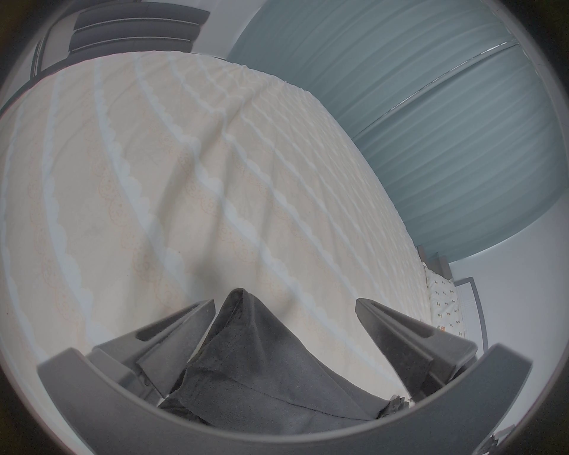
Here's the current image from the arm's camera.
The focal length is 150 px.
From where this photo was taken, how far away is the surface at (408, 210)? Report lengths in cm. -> 120.5
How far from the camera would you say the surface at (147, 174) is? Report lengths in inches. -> 4.4
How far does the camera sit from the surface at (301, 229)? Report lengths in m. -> 0.218
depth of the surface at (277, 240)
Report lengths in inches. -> 7.2
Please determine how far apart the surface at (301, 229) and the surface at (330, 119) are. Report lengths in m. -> 0.884
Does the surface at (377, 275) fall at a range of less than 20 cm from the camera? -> No.
